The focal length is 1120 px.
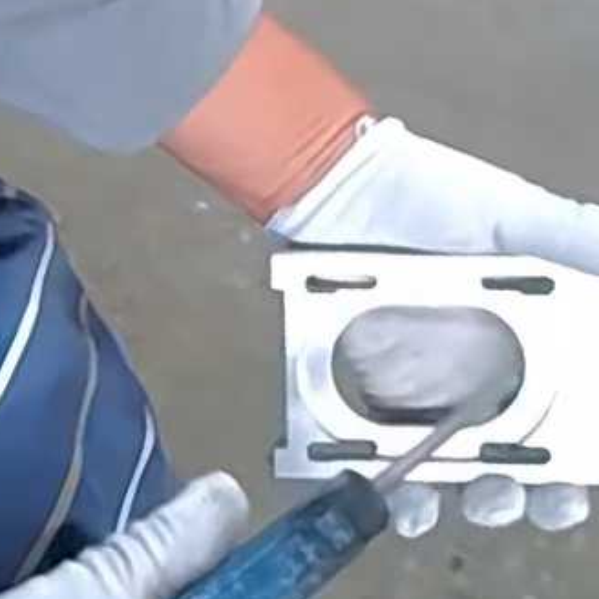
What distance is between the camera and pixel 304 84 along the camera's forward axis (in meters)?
0.412

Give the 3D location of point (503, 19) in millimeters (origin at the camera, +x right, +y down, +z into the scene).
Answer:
(207, -284, 1113)

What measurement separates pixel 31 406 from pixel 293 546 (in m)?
0.126

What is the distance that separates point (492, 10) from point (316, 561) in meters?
0.917

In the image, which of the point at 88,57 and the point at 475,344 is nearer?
the point at 88,57

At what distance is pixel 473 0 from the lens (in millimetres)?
1119

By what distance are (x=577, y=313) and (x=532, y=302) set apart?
17 mm

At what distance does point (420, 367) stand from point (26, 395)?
0.150 meters

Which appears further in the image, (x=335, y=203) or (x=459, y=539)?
(x=459, y=539)

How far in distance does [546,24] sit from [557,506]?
0.794m

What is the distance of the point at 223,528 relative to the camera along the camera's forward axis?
1.015 feet

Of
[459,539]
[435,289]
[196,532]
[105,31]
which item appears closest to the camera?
[196,532]

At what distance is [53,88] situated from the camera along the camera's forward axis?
378 millimetres

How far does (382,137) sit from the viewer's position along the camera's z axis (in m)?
0.422

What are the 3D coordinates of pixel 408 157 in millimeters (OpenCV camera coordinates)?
(41, -53, 416)

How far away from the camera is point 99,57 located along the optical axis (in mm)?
371

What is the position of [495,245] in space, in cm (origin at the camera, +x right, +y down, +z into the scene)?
(7.0, -1.9, 39.9)

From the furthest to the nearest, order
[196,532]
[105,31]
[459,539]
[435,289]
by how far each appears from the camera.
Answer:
[459,539]
[435,289]
[105,31]
[196,532]

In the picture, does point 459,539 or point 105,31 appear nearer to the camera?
point 105,31

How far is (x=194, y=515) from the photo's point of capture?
0.310m

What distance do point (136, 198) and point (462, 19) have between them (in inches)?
14.96

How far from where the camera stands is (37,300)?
1.292 feet

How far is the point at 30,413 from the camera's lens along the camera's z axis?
0.379 metres
